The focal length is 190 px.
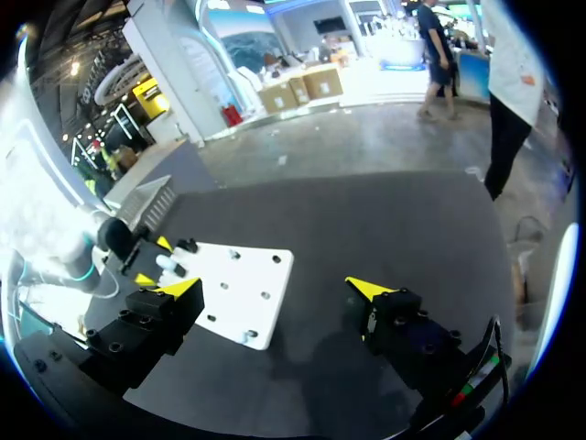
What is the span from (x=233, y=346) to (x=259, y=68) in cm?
423.0

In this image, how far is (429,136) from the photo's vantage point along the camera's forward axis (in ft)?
4.431

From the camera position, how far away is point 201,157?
10.045 feet

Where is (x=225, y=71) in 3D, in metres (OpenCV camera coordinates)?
(-1.050, -2.692, 2.821)

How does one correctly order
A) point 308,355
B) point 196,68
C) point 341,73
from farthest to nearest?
point 341,73 > point 196,68 > point 308,355

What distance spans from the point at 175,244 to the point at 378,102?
292.5 cm

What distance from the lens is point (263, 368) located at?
196mm

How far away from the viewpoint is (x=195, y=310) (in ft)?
0.281

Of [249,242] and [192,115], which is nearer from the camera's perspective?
[249,242]

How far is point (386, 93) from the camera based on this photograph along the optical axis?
202.8 centimetres

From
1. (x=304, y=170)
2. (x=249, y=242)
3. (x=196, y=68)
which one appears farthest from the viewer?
(x=196, y=68)

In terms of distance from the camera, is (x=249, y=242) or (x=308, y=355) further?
(x=249, y=242)

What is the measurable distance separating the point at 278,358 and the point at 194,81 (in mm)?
3747

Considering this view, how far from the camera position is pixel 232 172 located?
2167 mm

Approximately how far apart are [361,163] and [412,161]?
44.8cm

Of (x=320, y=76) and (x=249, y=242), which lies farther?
(x=320, y=76)

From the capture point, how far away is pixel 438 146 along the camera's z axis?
1.230 metres

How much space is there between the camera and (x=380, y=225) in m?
0.275

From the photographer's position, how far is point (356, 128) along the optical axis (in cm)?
187.8

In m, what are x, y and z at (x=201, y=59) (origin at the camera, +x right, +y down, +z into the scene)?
(-1.412, -2.748, 2.407)

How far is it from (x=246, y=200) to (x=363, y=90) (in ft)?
9.788

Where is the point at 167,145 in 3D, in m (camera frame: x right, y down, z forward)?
(-1.017, -0.610, 1.435)

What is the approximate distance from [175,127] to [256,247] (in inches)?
176.24
